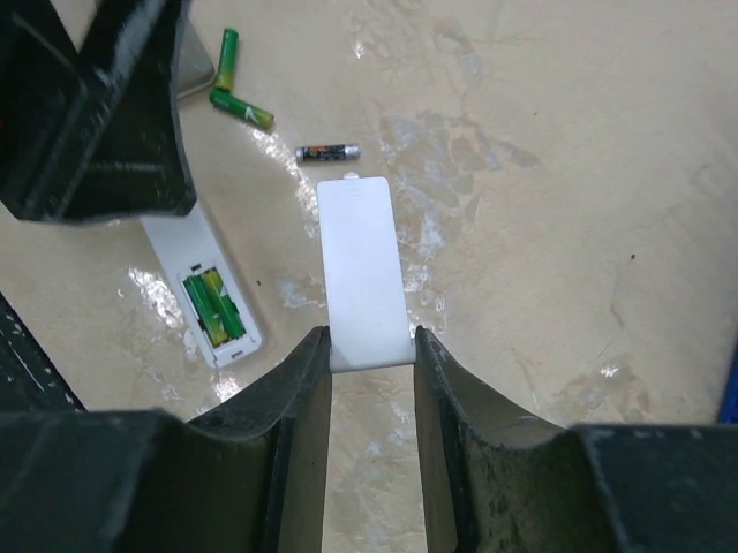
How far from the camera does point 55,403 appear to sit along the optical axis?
267 mm

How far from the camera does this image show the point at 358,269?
142 millimetres

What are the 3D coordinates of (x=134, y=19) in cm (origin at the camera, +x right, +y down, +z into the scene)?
(-7.0, -7.6, 12.9)

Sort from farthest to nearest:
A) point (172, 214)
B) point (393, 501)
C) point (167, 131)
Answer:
point (393, 501)
point (172, 214)
point (167, 131)

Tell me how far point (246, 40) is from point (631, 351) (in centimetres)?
34.6

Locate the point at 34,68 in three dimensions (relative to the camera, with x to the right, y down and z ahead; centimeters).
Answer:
(-10.3, -6.4, 13.4)

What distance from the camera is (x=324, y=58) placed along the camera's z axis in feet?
1.044

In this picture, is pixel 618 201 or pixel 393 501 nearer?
pixel 393 501

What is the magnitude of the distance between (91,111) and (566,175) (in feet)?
0.970

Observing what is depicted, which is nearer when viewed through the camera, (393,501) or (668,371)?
(393,501)

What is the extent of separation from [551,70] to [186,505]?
37.7cm

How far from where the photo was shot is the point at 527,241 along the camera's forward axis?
317mm

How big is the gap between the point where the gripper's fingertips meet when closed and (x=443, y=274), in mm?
166

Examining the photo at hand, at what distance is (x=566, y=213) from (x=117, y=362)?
12.41 inches

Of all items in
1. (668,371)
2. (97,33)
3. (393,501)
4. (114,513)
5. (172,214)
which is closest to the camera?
(114,513)

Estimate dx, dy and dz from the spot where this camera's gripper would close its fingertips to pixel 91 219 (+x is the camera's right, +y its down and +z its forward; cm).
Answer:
(-10.4, -4.1, 1.6)

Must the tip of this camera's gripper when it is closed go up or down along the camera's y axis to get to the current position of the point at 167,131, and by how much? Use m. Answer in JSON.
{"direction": "up", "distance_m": 0.077}

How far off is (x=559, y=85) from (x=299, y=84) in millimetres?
192

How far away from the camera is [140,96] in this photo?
0.508ft

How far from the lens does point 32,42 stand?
0.438 feet

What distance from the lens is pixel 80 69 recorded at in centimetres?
13.1

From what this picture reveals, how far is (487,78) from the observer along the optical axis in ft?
1.084

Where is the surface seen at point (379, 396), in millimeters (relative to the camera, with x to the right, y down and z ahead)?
(1, 73, 292)

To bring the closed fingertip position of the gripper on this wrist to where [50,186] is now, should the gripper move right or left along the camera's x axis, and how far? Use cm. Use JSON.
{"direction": "left", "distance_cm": 10.1}

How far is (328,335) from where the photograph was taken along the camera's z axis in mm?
136

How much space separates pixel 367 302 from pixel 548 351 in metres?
0.210

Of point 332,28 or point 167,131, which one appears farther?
point 332,28
